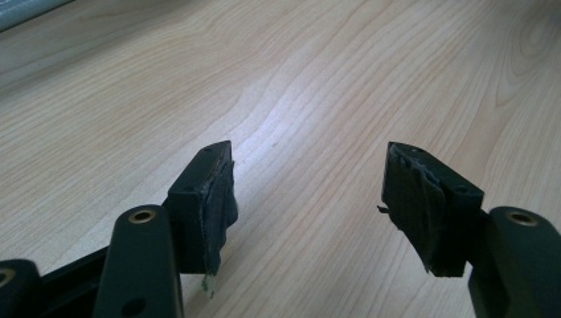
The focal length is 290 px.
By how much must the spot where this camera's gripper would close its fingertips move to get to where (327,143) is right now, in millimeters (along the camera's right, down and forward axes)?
(17, -11, 52)

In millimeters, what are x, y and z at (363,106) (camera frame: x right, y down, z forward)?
(52, -33, 181)

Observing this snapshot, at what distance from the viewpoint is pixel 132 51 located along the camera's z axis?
16.1cm

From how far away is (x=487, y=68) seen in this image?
0.23m

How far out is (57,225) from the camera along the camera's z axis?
11.8 cm

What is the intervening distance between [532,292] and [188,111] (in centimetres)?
14.7

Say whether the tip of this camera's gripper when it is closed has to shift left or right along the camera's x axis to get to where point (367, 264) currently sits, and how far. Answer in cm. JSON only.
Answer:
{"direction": "right", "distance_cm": 3.2}

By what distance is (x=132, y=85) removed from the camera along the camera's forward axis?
0.15 m

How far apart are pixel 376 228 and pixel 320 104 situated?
78mm

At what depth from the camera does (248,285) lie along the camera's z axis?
0.12 m

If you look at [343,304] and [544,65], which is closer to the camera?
[343,304]

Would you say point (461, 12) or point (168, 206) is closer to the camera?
point (168, 206)

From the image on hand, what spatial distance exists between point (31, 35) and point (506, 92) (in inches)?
12.29

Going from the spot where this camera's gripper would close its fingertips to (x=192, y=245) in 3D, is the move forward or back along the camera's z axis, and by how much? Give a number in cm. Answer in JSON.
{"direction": "back", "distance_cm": 4.1}

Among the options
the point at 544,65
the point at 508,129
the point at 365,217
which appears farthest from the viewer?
the point at 544,65

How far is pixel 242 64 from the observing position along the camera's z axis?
0.17m

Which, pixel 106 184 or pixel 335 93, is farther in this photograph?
pixel 335 93

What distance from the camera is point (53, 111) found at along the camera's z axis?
0.14m

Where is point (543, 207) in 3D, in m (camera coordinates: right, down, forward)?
(0.165, 0.030, 0.179)

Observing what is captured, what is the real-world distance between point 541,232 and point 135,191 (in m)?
0.14

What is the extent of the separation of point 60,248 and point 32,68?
0.309 feet

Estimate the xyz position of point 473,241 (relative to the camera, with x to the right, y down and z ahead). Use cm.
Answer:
(4.5, 1.9, 6.7)

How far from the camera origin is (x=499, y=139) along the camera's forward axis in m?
0.20

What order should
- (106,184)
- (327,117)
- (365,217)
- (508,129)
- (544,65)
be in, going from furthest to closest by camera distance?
(544,65)
(508,129)
(327,117)
(365,217)
(106,184)

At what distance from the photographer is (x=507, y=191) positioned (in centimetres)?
17.8

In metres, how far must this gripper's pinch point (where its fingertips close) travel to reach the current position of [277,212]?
0.04

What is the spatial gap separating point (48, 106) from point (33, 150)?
0.077 ft
